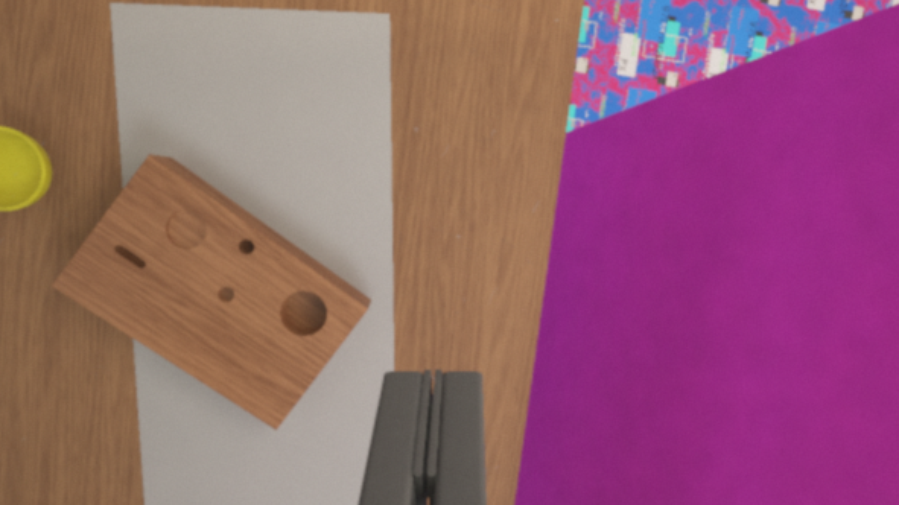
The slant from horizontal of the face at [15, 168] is 0°.
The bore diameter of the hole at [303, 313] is 36 mm.
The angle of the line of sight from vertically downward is 8°.
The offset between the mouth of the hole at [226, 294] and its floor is 7 mm.
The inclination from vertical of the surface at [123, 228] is 90°.
